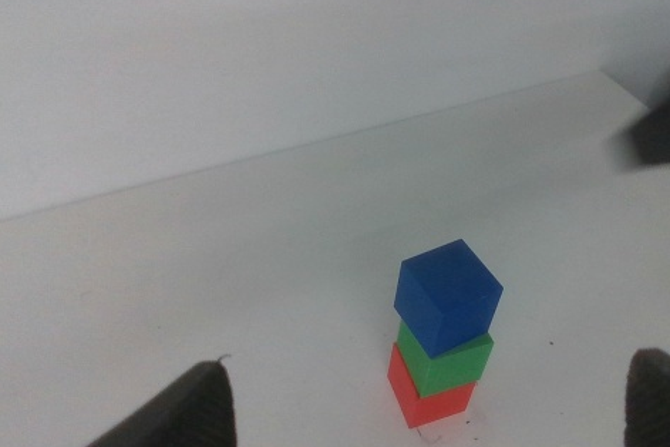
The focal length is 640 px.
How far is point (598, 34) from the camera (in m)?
0.92
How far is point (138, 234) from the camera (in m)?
0.62
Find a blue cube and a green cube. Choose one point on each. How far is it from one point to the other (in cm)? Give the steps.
Blue cube: at (447, 292), depth ≈ 43.2 cm
Green cube: at (451, 370), depth ≈ 46.3 cm
Difference across the image ≈ 5.9 cm
Depth difference = 46.3 - 43.2 = 3.1 cm
Distance = √(difference across the image² + depth difference²) = √(5.9² + 3.1²) = 6.7 cm
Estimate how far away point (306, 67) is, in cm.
68.1
